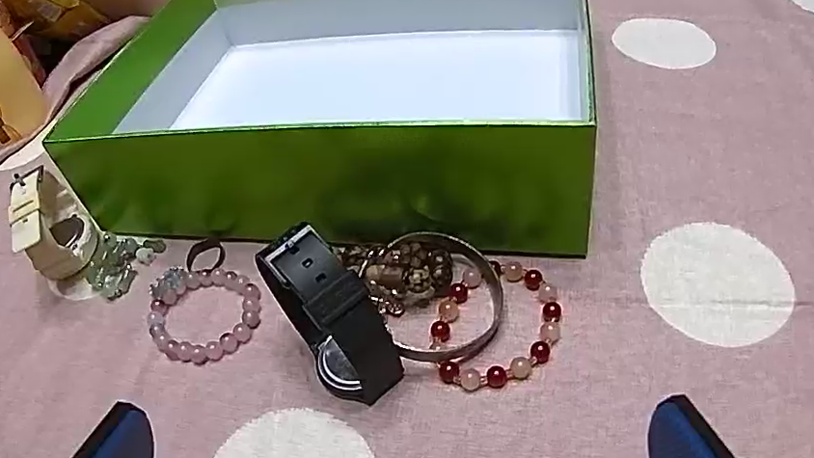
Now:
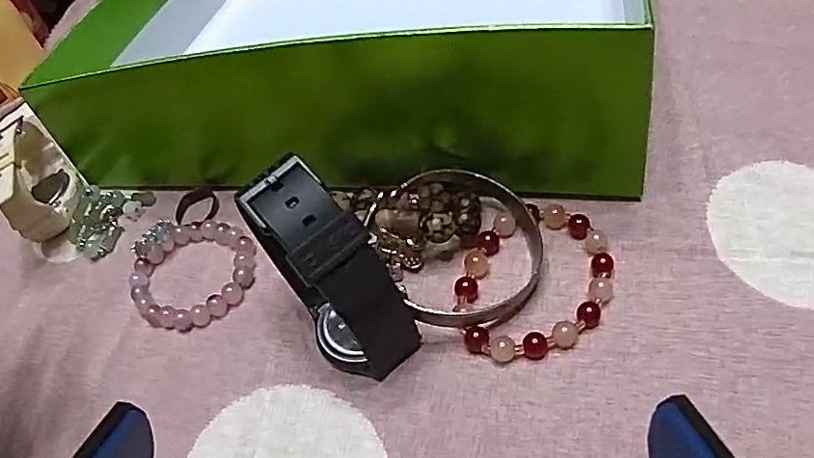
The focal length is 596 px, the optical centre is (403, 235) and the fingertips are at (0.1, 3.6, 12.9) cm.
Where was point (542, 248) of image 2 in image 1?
[502, 297]
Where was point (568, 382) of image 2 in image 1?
[524, 406]
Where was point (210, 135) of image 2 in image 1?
[214, 191]
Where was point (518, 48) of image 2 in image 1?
[485, 139]
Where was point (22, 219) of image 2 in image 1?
[44, 260]
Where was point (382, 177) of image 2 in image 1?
[369, 235]
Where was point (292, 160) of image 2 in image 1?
[306, 228]
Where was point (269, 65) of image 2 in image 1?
[272, 140]
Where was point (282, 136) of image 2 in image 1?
[280, 196]
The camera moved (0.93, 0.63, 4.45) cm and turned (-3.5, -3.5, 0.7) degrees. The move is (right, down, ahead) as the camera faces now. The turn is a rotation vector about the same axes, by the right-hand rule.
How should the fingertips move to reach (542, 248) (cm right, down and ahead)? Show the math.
In image 1: (502, 297)
Lens distortion: too large to triangulate
Depth ~ 20.1 cm
Right of the camera = (x - centre x) * depth / focal length = (542 - 403) * 20.1 / 596 = 4.7 cm
Down from the camera = (y - centre y) * depth / focal length = (248 - 235) * 20.1 / 596 = 0.4 cm
From the fingertips = (right, down, depth) - fingertips = (4.7, 0.4, 20.1) - (0.1, 3.6, 12.9) = (4.6, -3.2, 7.2) cm
Between the fingers? no
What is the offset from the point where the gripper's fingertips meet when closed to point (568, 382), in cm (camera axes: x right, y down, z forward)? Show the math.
In image 1: (524, 406)
Lens distortion: too large to triangulate
Depth ~ 17.3 cm
Right of the camera ~ 5.0 cm
Down from the camera ~ 4.5 cm
From the fingertips = (right, down, depth) - fingertips = (5.0, 4.5, 17.3) - (0.1, 3.6, 12.9) = (4.9, 0.9, 4.4) cm
Between the fingers? no
